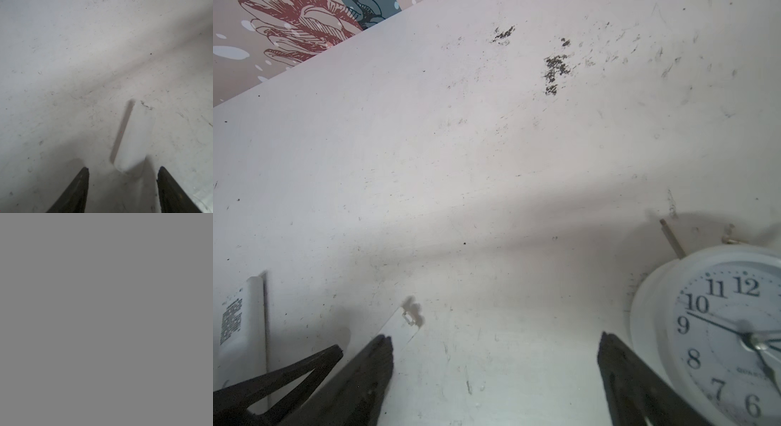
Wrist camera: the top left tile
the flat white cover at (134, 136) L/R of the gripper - Right
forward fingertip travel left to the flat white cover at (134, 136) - 2.9cm
